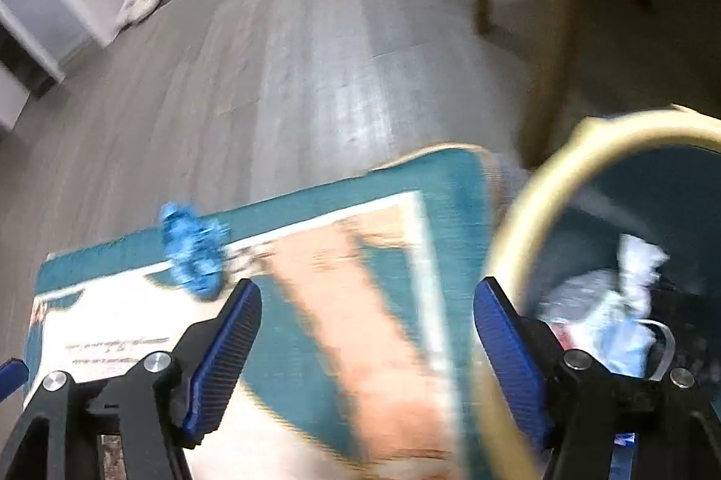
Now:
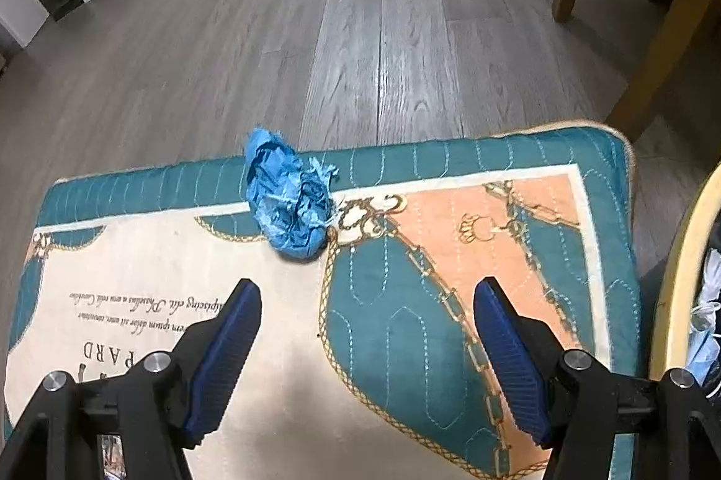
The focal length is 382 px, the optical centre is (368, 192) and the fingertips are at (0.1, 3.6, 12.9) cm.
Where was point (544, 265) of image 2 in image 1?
[386, 283]
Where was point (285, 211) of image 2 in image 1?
[185, 264]
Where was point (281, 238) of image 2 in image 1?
[187, 285]
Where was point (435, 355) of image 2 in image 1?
[301, 364]
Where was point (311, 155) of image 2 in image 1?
[212, 217]
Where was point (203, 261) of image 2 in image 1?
[151, 307]
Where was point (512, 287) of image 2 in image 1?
[358, 305]
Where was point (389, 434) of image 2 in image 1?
[276, 431]
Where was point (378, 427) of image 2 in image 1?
[268, 426]
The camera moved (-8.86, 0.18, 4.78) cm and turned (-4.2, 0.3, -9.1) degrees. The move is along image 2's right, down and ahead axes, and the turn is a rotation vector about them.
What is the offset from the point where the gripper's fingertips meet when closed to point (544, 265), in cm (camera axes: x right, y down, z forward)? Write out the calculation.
Same point in image 1: (386, 283)
Lens distortion: too large to triangulate
Depth by eye ≈ 17.6 cm
Right of the camera ≈ 8.9 cm
Down from the camera ≈ 3.7 cm
From the fingertips = (right, down, depth) − fingertips = (8.9, 3.7, 17.6) − (0.1, 3.6, 12.9) = (8.8, 0.1, 4.7) cm
If I closed now, would that point be between the fingertips? no
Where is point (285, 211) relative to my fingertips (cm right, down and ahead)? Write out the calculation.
Same point in image 1: (185, 264)
Lens distortion: too large to triangulate
Depth by eye ≈ 19.3 cm
Right of the camera = (x − centre x) × depth / focal length = (285 − 368) × 19.3 / 382 = -4.2 cm
Down from the camera = (y − centre y) × depth / focal length = (211 − 192) × 19.3 / 382 = 1.0 cm
From the fingertips = (right, down, depth) − fingertips = (-4.2, 1.0, 19.3) − (0.1, 3.6, 12.9) = (-4.3, -2.6, 6.4) cm
If I closed now, would that point be between the fingertips? no
